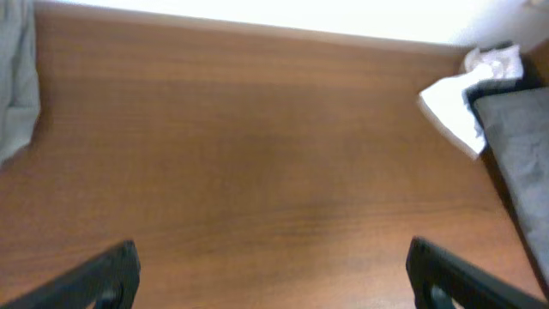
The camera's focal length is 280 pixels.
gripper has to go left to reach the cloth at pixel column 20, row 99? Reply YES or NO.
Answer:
YES
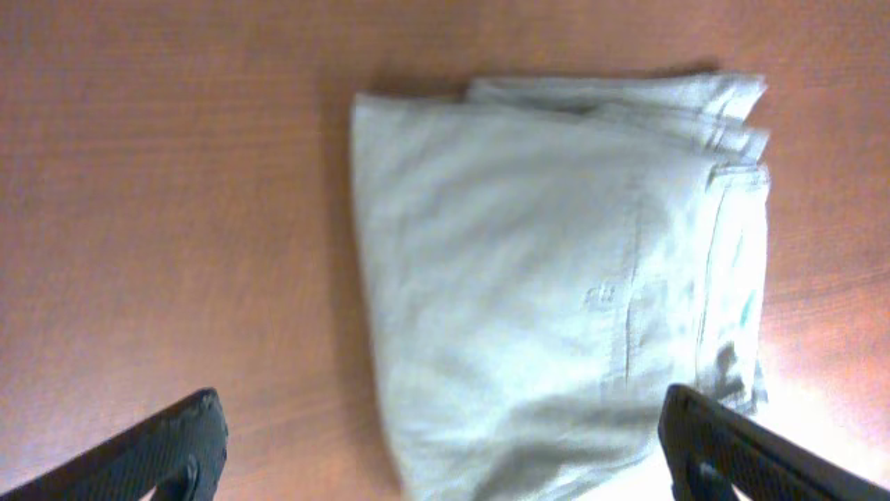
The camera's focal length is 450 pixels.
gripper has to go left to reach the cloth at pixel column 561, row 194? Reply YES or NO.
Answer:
NO
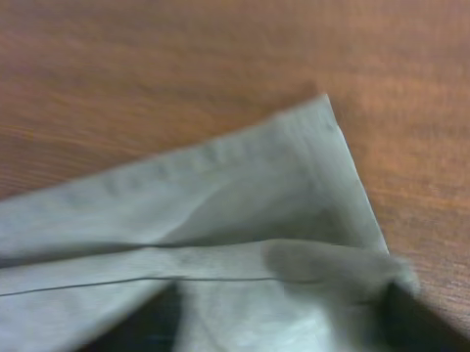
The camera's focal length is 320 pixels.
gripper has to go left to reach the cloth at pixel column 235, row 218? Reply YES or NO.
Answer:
YES
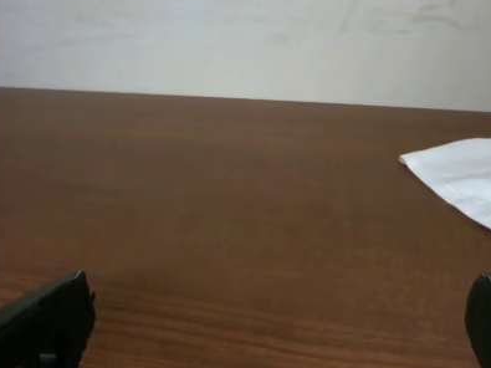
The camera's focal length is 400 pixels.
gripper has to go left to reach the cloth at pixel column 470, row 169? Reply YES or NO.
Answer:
NO
